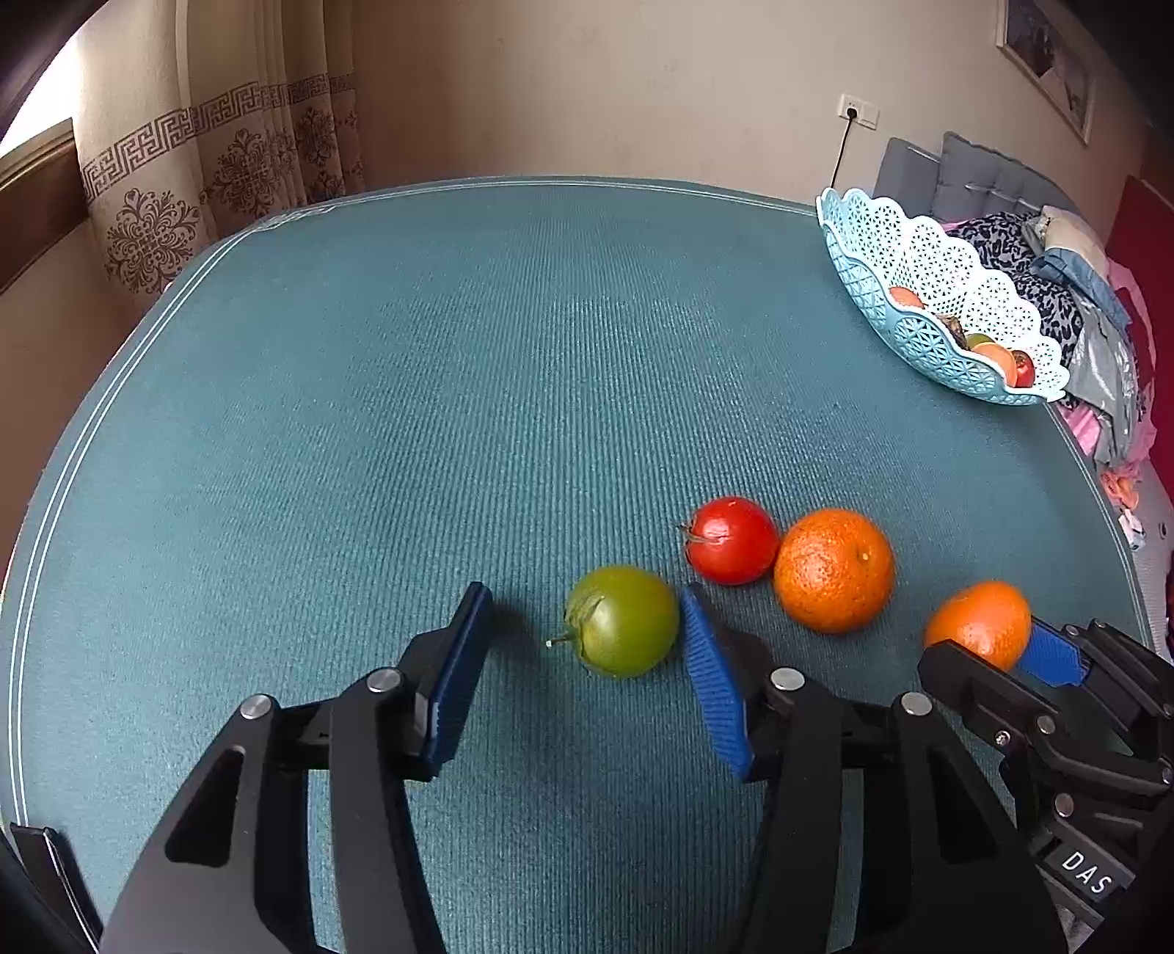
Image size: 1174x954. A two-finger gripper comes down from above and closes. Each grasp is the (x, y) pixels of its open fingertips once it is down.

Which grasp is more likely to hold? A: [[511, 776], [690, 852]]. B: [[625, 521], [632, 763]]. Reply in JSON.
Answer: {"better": "B", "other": "misses"}

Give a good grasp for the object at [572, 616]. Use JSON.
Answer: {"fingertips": [[531, 594], [696, 667]]}

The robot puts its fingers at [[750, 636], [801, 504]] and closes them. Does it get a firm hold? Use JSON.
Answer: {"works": true}

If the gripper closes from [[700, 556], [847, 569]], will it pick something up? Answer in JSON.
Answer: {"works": false, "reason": "too_narrow"}

